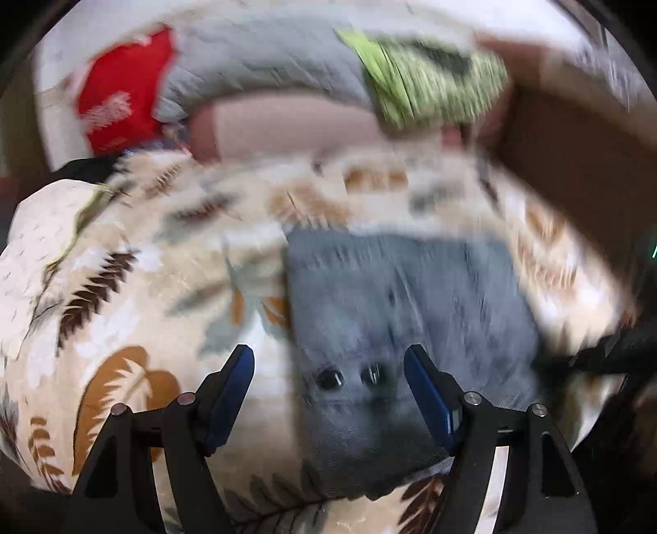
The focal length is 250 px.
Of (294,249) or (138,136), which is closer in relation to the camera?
(294,249)

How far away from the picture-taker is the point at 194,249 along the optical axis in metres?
0.276

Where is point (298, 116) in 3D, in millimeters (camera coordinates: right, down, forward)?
(-72, -415, 530)

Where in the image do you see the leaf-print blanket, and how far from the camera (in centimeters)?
[122, 287], 23.0 centimeters

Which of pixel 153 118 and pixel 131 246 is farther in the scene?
pixel 153 118

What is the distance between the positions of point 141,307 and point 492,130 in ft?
3.143

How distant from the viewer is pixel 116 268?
0.247 metres

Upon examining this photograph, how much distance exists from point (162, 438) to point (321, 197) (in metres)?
0.376

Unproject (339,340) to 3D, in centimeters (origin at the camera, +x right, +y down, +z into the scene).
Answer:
(0.7, 3.5, 15.1)

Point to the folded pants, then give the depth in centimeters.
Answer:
[403,311], 16.0 centimeters

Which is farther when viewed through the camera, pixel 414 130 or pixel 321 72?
pixel 414 130

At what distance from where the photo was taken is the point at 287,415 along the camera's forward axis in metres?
0.154

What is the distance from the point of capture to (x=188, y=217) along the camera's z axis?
33.6 cm

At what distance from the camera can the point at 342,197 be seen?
0.381 metres

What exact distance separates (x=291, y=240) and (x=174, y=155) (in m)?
0.547

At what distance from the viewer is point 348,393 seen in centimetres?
12.9

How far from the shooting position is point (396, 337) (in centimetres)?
14.9

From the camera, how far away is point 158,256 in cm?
26.8
